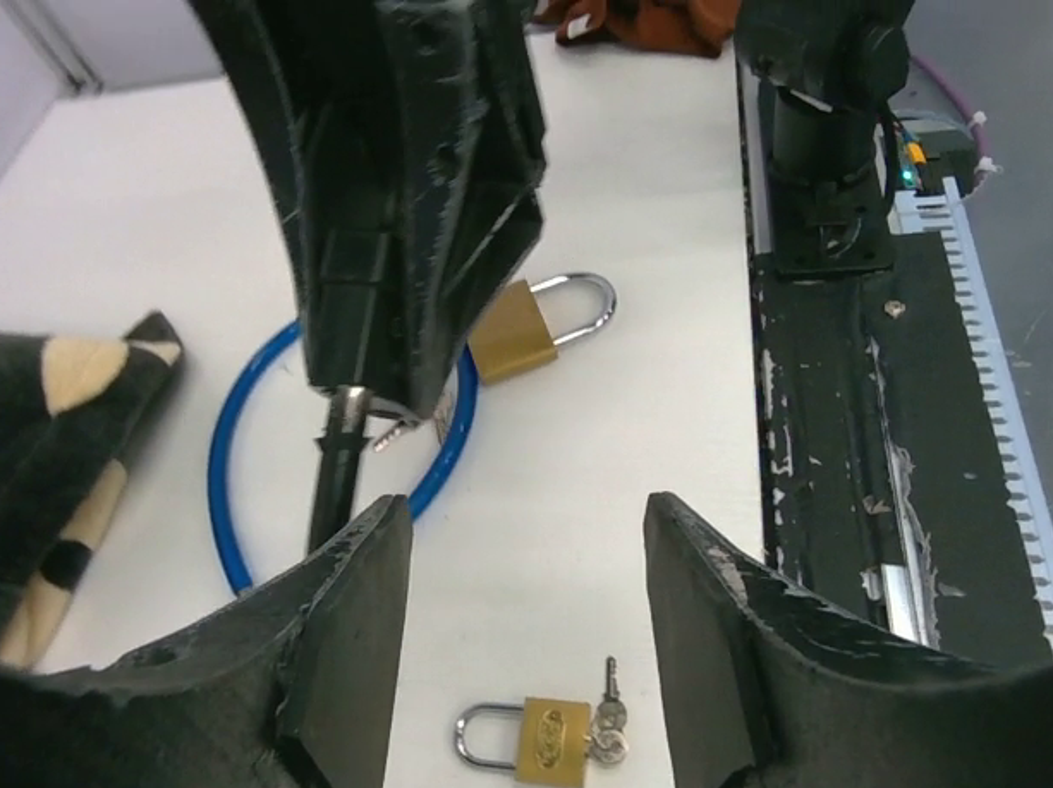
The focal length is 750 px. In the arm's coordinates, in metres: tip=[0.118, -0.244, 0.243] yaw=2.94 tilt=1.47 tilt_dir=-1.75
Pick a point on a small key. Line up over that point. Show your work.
Small key: pixel (610, 720)
Where the gripper would land: (658, 731)
Gap right in the image: about -0.022 m
Gap up in the image: about 0.006 m
Image right, in the arm's axes = (cos(yaw), sin(yaw)) = (cos(2.94), sin(2.94)) = (-0.980, 0.200)
Image up, in the arm's axes = (-sin(yaw), cos(yaw)) = (-0.200, -0.980)
Move = gap right * image right + gap up * image up = -0.022 * (-0.980, 0.200) + 0.006 * (-0.200, -0.980) = (0.020, -0.010) m
New position = tip + move = (0.118, -0.244) + (0.020, -0.010) = (0.138, -0.254) m
Distance to move = sqrt(0.020^2 + (-0.010)^2) = 0.022 m
Lined up before the move (within 0.02 m)? 0.022 >= 0.02, so no
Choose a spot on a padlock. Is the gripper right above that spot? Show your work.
Padlock: pixel (514, 344)
Where the gripper would land: (658, 731)
Gap right in the image: about -0.065 m
Gap up in the image: about 0.224 m
Image right, in the arm's axes = (cos(yaw), sin(yaw)) = (cos(2.94), sin(2.94)) = (-0.980, 0.200)
Image up, in the arm's axes = (-sin(yaw), cos(yaw)) = (-0.200, -0.980)
Move = gap right * image right + gap up * image up = -0.065 * (-0.980, 0.200) + 0.224 * (-0.200, -0.980) = (0.019, -0.233) m
New position = tip + move = (0.118, -0.244) + (0.019, -0.233) = (0.137, -0.477) m
Distance to move = sqrt(0.019^2 + (-0.233)^2) = 0.234 m
Lined up (within 0.02 m)? 0.234 >= 0.02, so no
